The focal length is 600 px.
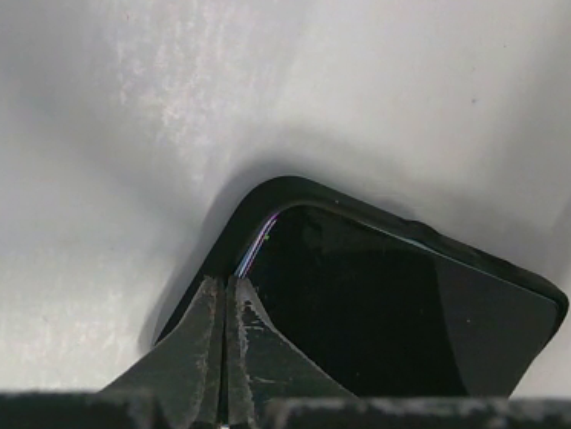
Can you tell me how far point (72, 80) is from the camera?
12.0cm

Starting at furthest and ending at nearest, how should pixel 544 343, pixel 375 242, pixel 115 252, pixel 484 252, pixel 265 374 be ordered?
pixel 544 343 > pixel 484 252 > pixel 375 242 > pixel 115 252 > pixel 265 374

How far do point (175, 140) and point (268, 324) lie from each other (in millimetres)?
50

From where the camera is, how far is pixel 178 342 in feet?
0.329

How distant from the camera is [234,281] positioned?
144mm

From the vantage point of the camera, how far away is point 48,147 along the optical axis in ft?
0.408

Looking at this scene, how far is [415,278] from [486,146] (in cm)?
4.5

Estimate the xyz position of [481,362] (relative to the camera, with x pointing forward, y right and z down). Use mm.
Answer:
(222, 71, 54)

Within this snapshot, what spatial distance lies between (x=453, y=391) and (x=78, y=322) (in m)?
0.141

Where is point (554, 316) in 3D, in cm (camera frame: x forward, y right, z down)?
(23.0, 10.0, 3.8)

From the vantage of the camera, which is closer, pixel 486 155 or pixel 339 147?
pixel 339 147

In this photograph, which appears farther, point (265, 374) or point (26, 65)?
point (26, 65)

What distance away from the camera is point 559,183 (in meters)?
0.210

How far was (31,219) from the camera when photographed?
0.428 feet

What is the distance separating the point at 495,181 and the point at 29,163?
140 mm

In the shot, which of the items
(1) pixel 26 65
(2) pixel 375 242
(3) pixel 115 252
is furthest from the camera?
(2) pixel 375 242

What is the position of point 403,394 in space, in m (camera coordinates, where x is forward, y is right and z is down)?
(0.210, 0.040, 0.062)

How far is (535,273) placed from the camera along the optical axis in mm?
232

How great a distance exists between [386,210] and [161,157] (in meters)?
0.073

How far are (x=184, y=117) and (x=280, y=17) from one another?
1.21 inches

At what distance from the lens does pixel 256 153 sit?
149 mm

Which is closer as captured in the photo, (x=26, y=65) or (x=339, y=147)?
(x=26, y=65)

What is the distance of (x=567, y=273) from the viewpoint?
242 millimetres
